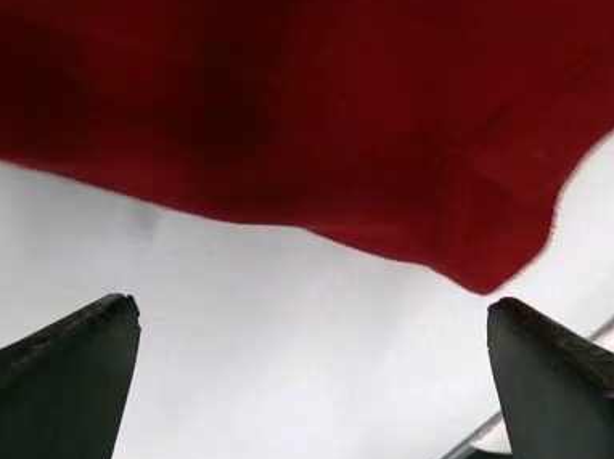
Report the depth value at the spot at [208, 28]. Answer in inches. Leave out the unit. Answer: 4.6
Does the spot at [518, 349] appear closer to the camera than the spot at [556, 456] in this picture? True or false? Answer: False
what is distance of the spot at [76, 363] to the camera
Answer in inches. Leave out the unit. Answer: 4.5
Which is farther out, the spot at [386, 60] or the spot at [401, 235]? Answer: spot at [401, 235]
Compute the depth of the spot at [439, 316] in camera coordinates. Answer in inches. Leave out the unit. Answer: 9.0
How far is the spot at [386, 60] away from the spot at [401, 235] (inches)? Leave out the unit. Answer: 2.2
